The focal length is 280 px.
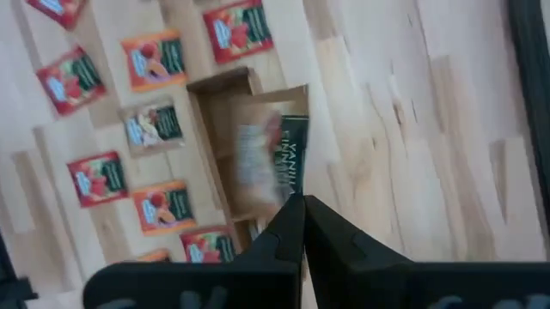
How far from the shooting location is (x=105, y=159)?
0.37m

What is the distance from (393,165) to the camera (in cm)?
35.2

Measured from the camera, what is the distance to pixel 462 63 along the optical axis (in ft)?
1.09

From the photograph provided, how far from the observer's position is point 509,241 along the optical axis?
35.1 centimetres

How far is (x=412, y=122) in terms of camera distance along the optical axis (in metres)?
0.34

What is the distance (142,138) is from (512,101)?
0.46 m

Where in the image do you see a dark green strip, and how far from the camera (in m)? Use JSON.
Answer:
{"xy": [293, 149], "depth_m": 0.121}

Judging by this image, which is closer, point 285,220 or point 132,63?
point 285,220

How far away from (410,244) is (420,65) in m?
0.23

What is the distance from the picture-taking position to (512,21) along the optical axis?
0.32 m

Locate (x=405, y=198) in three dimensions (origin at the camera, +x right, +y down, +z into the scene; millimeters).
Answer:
(164, 54, 355)

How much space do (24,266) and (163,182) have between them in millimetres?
248

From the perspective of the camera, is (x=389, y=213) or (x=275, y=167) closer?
(x=275, y=167)

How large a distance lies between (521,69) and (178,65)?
414mm

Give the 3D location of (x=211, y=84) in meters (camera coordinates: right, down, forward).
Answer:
(-0.074, -0.082, 0.317)

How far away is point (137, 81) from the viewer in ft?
1.18

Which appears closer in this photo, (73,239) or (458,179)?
(458,179)

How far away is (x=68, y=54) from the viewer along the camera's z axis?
36.3 cm
